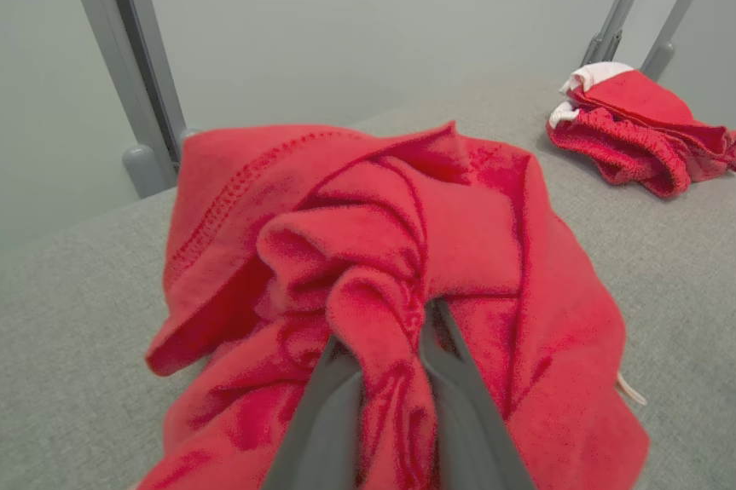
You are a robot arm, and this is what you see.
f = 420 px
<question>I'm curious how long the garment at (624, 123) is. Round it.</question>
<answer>15 centimetres</answer>
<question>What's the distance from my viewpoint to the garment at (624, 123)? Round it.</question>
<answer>34 centimetres</answer>
